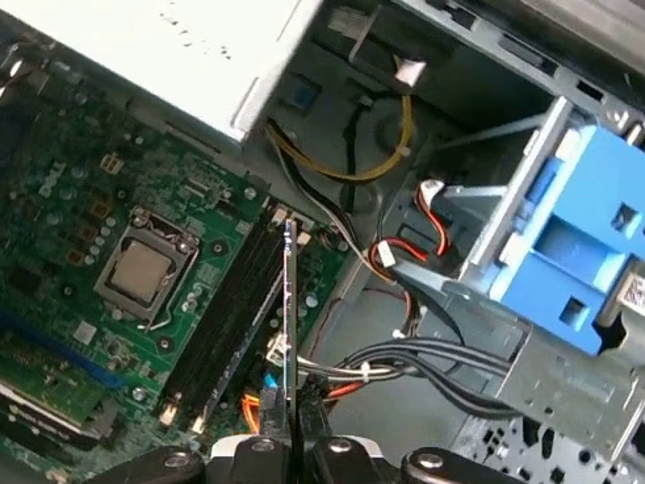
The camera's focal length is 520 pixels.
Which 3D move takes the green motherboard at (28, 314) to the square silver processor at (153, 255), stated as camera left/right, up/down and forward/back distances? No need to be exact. right by 3 inches, up by 2 inches and back by 0 inches
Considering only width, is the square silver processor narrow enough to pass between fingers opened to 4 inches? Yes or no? yes
